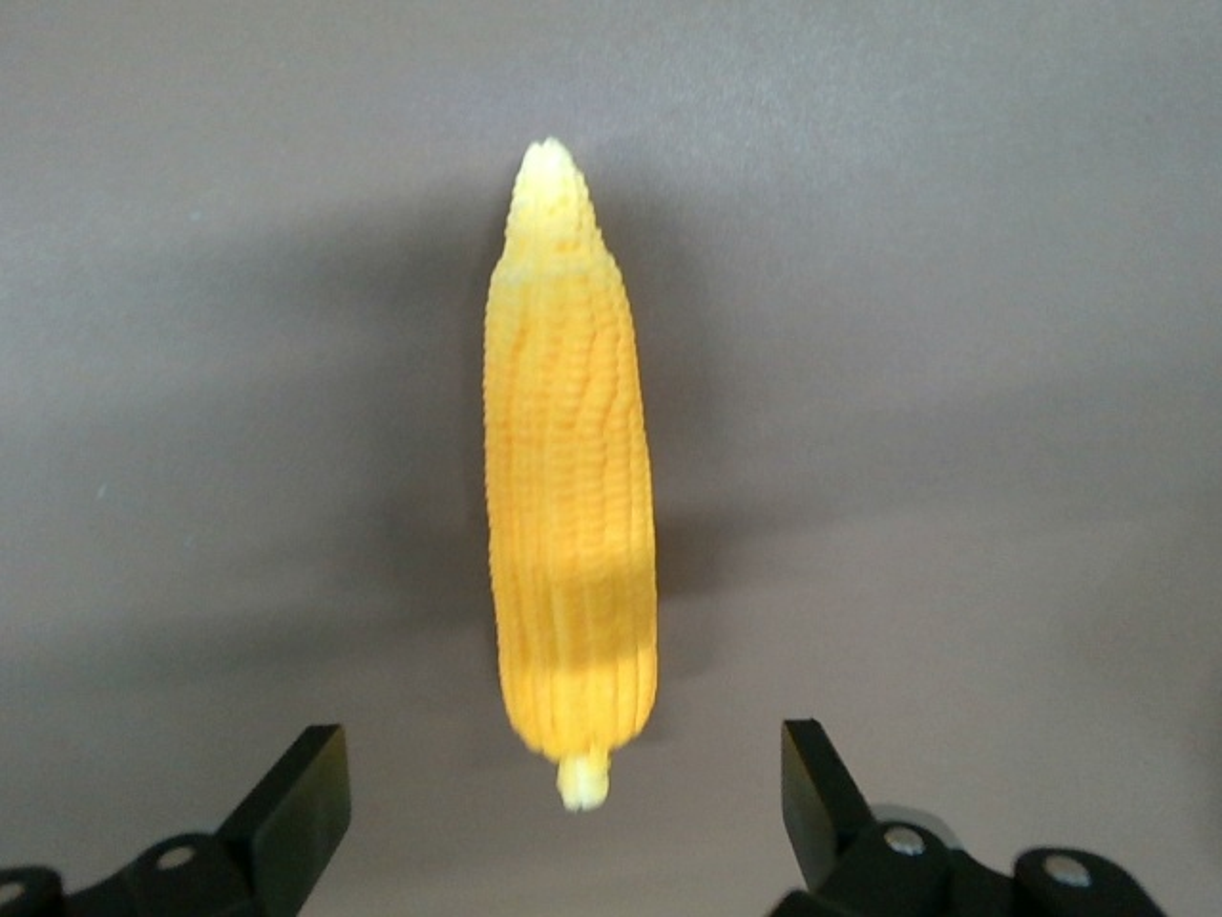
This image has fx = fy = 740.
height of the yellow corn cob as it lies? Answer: 3.9 cm
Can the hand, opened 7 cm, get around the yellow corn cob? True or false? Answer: True
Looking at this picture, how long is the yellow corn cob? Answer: 21.2 cm
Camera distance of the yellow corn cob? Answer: 20.8 cm
